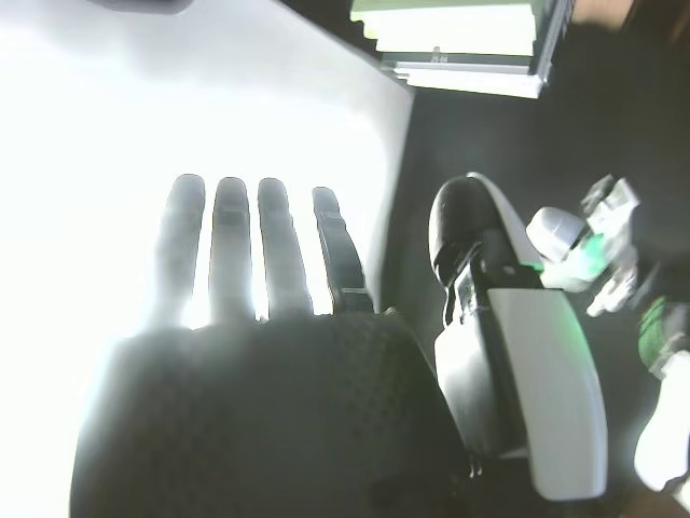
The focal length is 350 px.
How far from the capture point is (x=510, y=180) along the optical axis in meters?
0.762

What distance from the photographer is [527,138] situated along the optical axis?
73.7 cm
